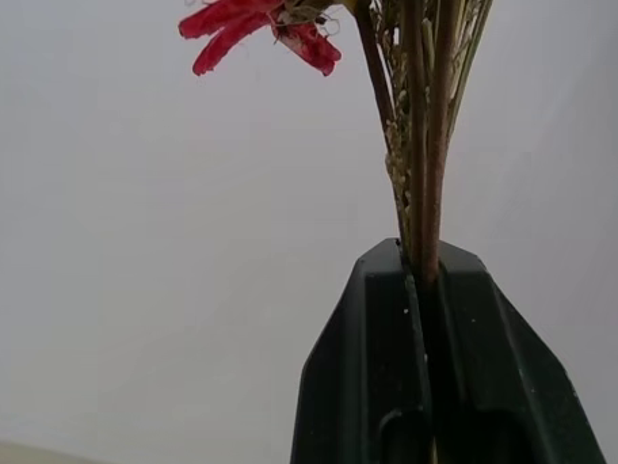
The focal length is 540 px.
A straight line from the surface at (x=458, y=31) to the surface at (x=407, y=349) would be 5 cm long.
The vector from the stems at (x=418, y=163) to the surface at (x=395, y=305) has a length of 2 cm.
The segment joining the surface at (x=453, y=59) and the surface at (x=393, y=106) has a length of 1 cm.
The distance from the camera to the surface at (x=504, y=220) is 83 cm.
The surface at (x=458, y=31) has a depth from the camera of 8 cm.
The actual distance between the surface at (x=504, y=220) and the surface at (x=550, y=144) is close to 15 cm.
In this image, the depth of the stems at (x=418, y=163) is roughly 8 cm.
